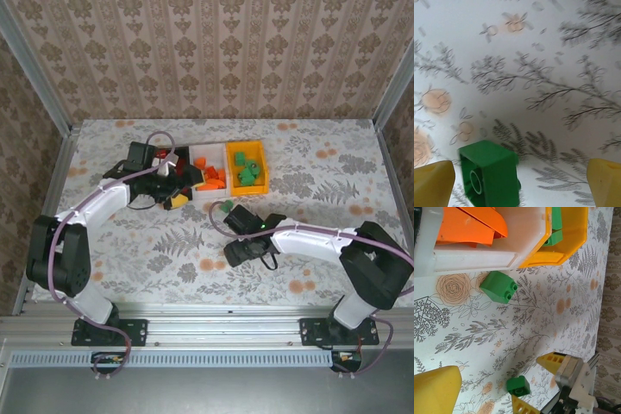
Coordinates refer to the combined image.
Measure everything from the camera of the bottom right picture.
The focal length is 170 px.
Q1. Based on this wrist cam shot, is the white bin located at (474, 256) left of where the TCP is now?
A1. Yes

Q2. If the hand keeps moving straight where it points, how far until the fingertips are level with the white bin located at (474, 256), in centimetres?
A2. 9.5

